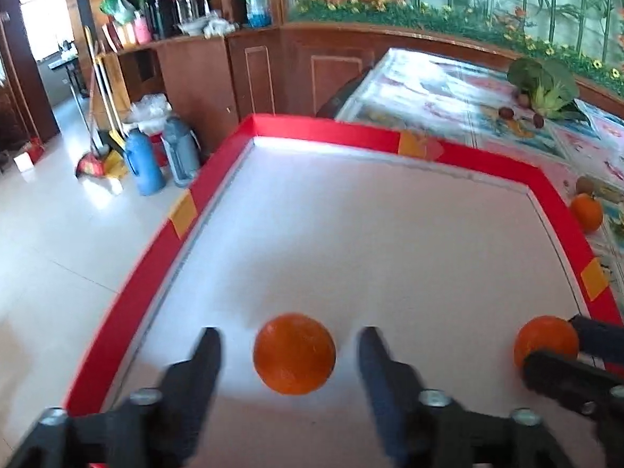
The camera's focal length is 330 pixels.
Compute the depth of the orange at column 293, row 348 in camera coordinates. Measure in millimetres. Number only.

111

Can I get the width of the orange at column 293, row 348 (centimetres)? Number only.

3.1

